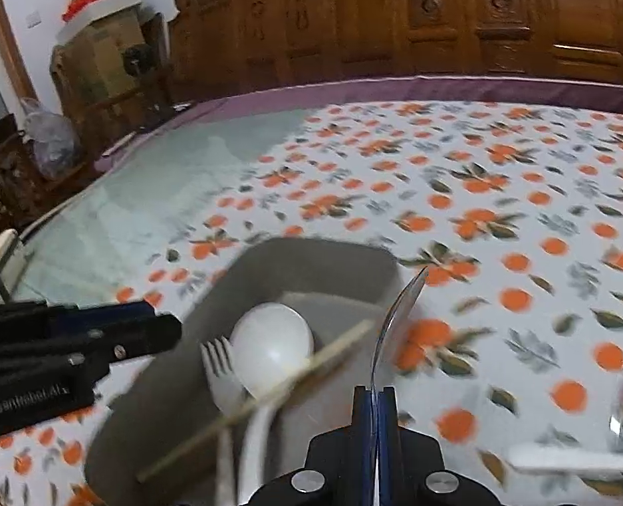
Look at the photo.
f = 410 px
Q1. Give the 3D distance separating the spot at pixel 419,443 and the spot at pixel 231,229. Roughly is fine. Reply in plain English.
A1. About 38 centimetres apart.

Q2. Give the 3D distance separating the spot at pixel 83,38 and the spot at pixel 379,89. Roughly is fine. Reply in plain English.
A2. About 148 centimetres apart.

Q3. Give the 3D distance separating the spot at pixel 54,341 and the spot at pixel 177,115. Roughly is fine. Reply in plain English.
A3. About 177 centimetres apart.

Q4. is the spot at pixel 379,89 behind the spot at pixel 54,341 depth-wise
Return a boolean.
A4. true

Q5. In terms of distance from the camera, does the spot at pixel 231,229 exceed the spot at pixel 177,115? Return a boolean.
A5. false

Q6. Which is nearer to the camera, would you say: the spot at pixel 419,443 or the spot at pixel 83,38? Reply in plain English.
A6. The spot at pixel 419,443, it seems.

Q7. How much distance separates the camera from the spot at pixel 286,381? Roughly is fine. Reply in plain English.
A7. 24 centimetres.

